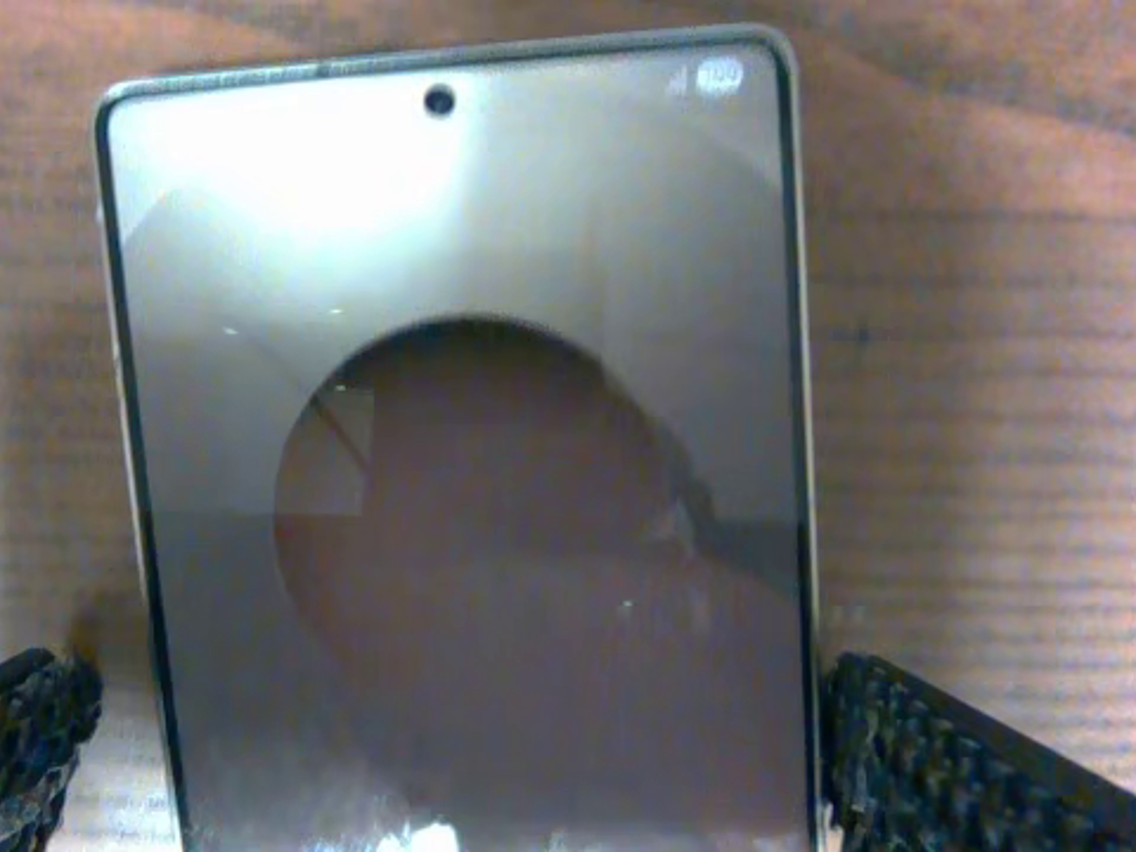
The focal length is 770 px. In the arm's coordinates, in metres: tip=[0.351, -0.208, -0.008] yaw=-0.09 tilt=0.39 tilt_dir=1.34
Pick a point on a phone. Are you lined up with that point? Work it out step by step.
Phone: pixel (457, 297)
Going straight down, the gripper lands at: (448, 699)
Error right in the picture ≈ 0.000 m
Error up in the picture ≈ 0.049 m
Picture right, in the arm's axes = (cos(yaw), sin(yaw)) = (cos(-0.09), sin(-0.09)) = (0.996, -0.090)
Picture up, in the arm's axes = (-sin(yaw), cos(yaw)) = (0.090, 0.996)
Move = error right × picture right + error up × picture up = 0.000 × (0.996, -0.090) + 0.049 × (0.090, 0.996) = (0.004, 0.049) m
Goal = tip + move = (0.351, -0.208) + (0.004, 0.049) = (0.355, -0.159) m
Length of the move = √(0.004² + 0.049²) = 0.049 m
Lined up (within 0.02 m)? 0.049 ≥ 0.02, so no
